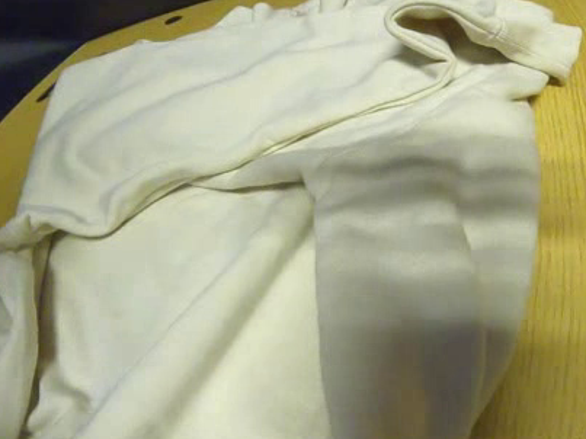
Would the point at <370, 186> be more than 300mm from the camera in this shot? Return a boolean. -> false
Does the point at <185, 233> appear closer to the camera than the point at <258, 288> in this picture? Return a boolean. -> false
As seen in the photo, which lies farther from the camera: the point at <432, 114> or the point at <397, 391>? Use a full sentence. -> Between the point at <432, 114> and the point at <397, 391>, the object deeper in the scene is the point at <432, 114>.
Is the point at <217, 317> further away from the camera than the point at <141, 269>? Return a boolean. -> false
